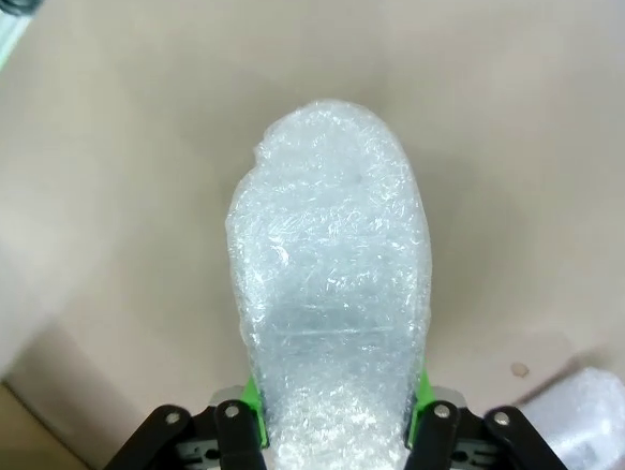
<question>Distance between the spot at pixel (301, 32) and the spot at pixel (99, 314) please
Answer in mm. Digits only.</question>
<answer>208</answer>
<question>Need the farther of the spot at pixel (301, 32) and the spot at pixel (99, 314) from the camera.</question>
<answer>spot at pixel (99, 314)</answer>
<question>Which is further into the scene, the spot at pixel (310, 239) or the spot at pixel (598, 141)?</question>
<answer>spot at pixel (598, 141)</answer>
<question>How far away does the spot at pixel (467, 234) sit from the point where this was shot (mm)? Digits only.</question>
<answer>185</answer>
